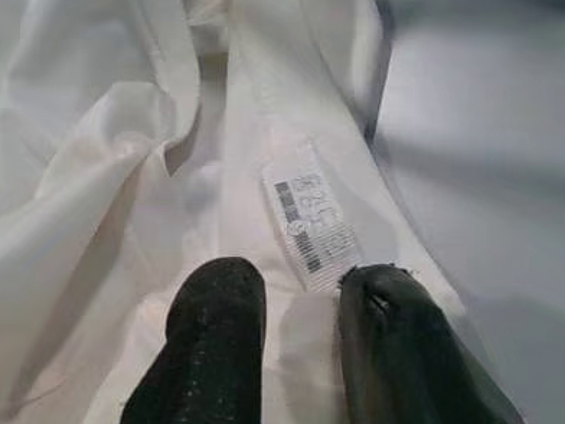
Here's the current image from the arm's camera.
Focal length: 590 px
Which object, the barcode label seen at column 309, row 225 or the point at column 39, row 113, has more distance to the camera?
The point at column 39, row 113
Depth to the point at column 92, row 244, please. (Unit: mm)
139 mm
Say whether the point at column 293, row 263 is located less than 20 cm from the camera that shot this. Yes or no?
Yes
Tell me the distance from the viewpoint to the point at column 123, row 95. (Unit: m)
0.166 m
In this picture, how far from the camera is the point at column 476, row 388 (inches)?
2.6 in
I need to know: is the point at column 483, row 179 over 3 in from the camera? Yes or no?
Yes
